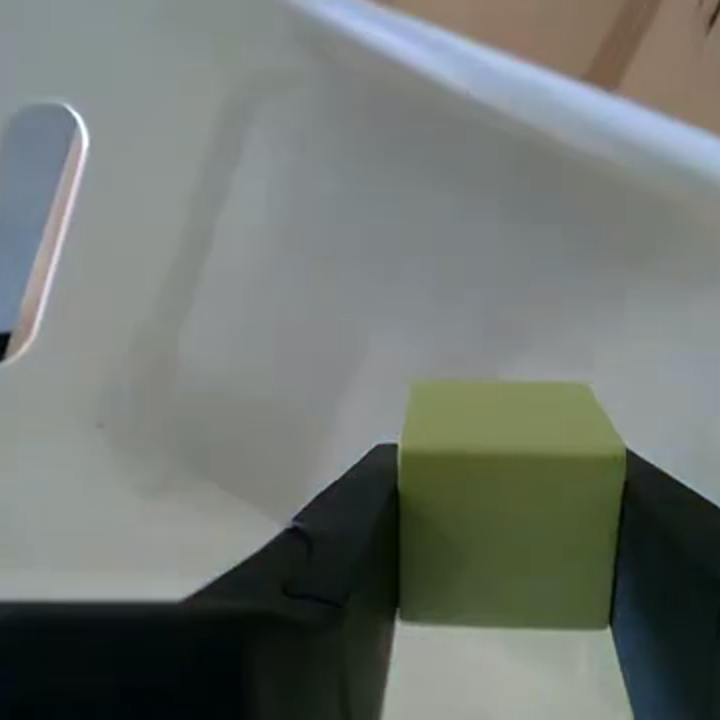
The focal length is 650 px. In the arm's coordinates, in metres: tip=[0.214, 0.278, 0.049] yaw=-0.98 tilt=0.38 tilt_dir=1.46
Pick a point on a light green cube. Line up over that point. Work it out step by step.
Light green cube: pixel (509, 507)
Where the gripper would land: (498, 478)
Error right in the image ≈ 0.006 m
Error up in the image ≈ 0.002 m
Image right, in the arm's axes = (cos(yaw), sin(yaw)) = (cos(-0.98), sin(-0.98)) = (0.557, -0.830)
Image up, in the arm's axes = (-sin(yaw), cos(yaw)) = (0.830, 0.557)
Move = error right × image right + error up × image up = 0.006 × (0.557, -0.830) + 0.002 × (0.830, 0.557) = (0.005, -0.004) m
Target = tip + move = (0.214, 0.278) + (0.005, -0.004) = (0.219, 0.274) m
Length of the move = √(0.005² + (-0.004)²) = 0.006 m
Already lined up (within 0.02 m)? 0.006 < 0.02, so yes
